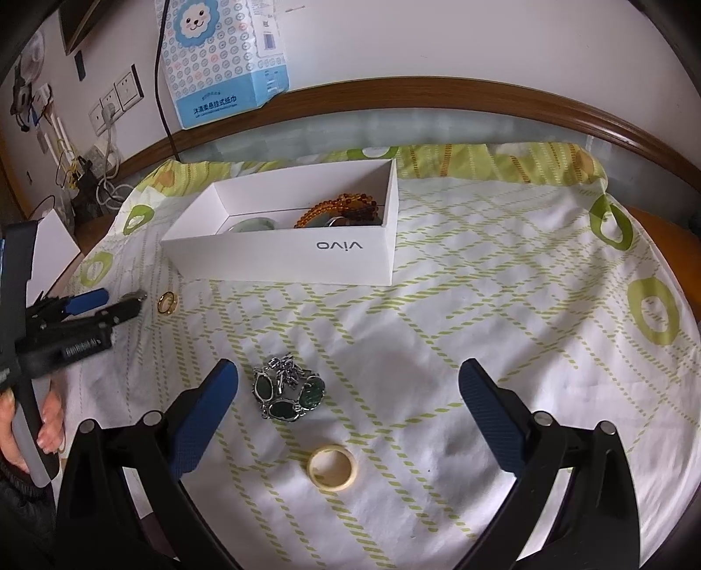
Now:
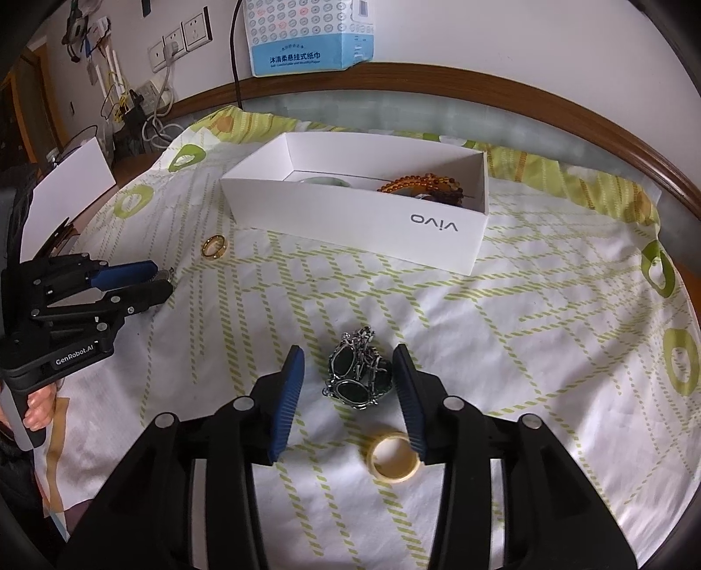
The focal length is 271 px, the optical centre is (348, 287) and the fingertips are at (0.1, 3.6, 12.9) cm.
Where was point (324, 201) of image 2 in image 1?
[248, 245]
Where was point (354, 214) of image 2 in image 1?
[274, 252]
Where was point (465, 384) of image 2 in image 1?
[394, 391]
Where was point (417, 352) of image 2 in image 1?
[342, 368]
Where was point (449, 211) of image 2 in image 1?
[350, 232]
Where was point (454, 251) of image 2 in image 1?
[368, 266]
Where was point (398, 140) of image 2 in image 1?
[312, 168]
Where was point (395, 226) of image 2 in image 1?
[307, 256]
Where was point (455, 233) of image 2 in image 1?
[360, 250]
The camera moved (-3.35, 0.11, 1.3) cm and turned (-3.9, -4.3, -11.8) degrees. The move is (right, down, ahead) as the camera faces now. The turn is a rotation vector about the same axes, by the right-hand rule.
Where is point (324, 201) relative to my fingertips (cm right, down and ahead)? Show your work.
Match in image 1: (248, 245)
Lens distortion: too large to triangulate
Depth by eye ~ 15.5 cm
Right of the camera ~ -1.4 cm
Down from the camera ~ -5.2 cm
Offset = (right, down, depth) - fingertips = (-1.4, -5.2, 15.5) - (0.1, 3.6, 12.9) = (-1.5, -8.8, 2.6) cm
Between the fingers? no
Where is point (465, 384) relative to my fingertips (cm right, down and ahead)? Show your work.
Match in image 1: (394, 391)
Lens distortion: too large to triangulate
Depth by eye ~ 11.2 cm
Right of the camera ~ 5.5 cm
Down from the camera ~ 4.5 cm
Offset = (right, down, depth) - fingertips = (5.5, 4.5, 11.2) - (0.1, 3.6, 12.9) = (5.4, 0.9, -1.7) cm
Between the fingers? no
